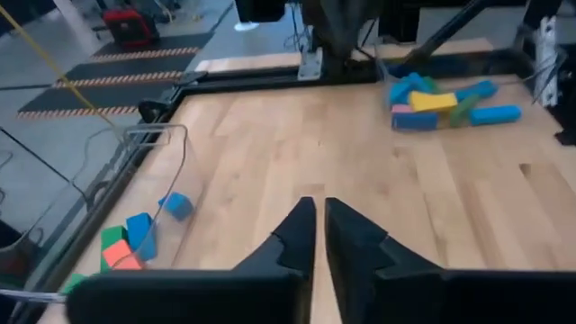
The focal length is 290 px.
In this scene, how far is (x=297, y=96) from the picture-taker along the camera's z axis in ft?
2.099

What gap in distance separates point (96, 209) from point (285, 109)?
0.384m

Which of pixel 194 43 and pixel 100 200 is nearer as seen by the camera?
pixel 100 200

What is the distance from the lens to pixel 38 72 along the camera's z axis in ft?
11.620

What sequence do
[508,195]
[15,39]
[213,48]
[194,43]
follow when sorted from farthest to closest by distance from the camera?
[15,39] > [194,43] > [213,48] > [508,195]

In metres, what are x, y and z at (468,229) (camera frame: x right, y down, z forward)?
(0.224, 0.080, 0.365)

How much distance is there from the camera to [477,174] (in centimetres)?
42.3

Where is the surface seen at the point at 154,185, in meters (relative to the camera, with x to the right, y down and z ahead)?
(-0.237, 0.035, 0.506)

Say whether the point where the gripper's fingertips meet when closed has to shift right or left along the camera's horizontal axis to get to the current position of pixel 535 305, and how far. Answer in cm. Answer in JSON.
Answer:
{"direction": "right", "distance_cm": 2.0}

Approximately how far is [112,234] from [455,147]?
53.4 cm

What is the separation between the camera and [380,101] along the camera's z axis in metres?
0.586

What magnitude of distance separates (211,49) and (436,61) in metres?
2.908

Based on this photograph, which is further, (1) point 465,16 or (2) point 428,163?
(1) point 465,16

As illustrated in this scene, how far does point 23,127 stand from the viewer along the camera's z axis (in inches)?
105.42

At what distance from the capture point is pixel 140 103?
0.647m

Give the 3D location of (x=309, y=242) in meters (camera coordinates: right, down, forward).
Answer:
(0.005, 0.019, 0.071)

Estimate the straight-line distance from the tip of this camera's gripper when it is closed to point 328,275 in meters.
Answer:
0.268

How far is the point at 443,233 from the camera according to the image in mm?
366

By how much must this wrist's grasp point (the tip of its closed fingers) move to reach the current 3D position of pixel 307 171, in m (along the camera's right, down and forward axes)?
(0.018, -0.009, 0.368)

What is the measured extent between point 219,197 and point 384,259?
42.6 cm

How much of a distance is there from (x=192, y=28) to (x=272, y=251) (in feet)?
14.223

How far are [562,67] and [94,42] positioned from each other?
193.65 inches

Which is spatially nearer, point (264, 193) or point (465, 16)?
point (264, 193)

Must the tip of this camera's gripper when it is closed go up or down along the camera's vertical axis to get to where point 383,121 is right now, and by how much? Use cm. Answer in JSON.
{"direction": "up", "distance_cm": 9.9}

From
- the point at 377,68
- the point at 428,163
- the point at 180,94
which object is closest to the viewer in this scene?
the point at 428,163

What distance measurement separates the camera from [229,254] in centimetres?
39.1

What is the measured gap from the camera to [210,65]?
814mm
